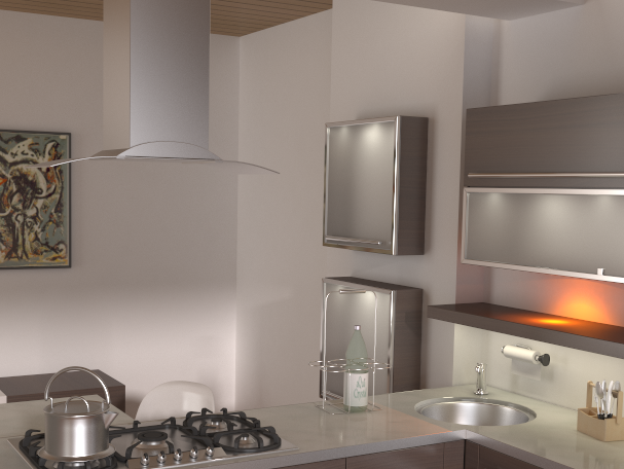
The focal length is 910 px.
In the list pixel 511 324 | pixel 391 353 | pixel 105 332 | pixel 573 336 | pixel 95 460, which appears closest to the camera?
pixel 95 460

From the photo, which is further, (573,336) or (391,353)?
(391,353)

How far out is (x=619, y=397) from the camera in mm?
3023

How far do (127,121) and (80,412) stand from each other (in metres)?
0.85

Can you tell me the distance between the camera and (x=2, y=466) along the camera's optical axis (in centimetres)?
262

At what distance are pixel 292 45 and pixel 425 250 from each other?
1868mm

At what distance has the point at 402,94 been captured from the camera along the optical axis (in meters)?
4.16

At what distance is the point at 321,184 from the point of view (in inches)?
200

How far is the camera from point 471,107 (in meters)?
3.82

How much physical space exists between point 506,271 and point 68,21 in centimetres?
308

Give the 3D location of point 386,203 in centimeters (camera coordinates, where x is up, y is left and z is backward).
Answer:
(14, -32, -400)

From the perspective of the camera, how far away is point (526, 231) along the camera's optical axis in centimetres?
325

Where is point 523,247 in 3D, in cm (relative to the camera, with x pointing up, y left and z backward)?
(-5, -76, -326)

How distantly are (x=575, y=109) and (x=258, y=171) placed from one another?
1.07 m

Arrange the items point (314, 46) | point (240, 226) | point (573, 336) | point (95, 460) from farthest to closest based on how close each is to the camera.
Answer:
point (240, 226)
point (314, 46)
point (573, 336)
point (95, 460)

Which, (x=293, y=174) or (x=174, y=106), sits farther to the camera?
(x=293, y=174)

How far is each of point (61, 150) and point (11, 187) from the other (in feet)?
1.18

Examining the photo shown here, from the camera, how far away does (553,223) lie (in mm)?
3138

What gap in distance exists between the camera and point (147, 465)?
103 inches

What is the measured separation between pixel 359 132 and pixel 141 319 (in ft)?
7.31

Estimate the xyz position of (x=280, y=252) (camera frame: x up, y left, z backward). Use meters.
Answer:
(-0.11, 0.19, -5.50)

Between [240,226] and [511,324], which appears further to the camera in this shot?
[240,226]

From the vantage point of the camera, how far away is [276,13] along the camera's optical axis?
16.9 ft
